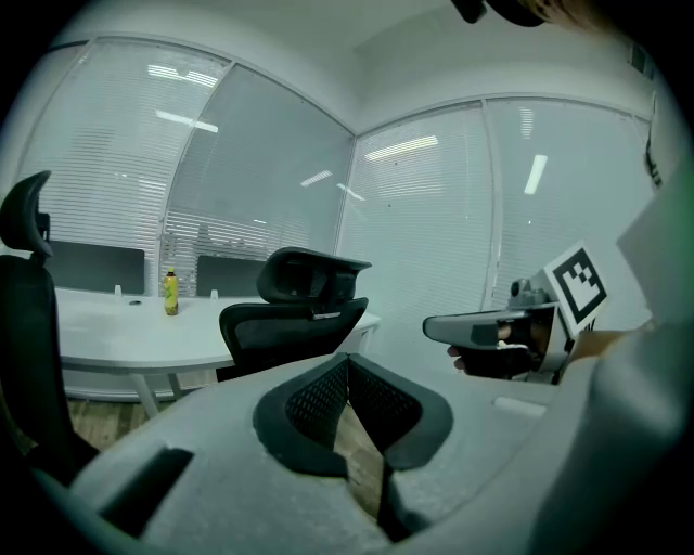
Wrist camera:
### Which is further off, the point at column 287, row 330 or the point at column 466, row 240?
point at column 466, row 240

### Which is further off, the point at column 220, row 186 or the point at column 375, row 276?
point at column 375, row 276

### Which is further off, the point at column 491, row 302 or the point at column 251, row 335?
point at column 491, row 302

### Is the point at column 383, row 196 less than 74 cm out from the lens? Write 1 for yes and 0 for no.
0

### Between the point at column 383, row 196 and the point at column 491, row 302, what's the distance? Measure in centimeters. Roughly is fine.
103

